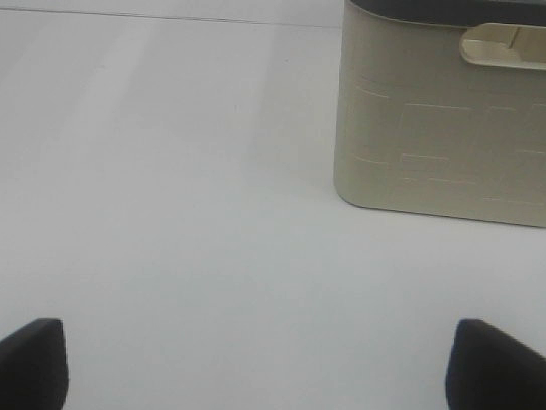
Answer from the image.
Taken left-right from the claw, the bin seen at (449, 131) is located 14.8 centimetres to the right.
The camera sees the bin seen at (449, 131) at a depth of 37.7 centimetres.
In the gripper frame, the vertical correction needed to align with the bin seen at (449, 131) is 0.2 centimetres up.
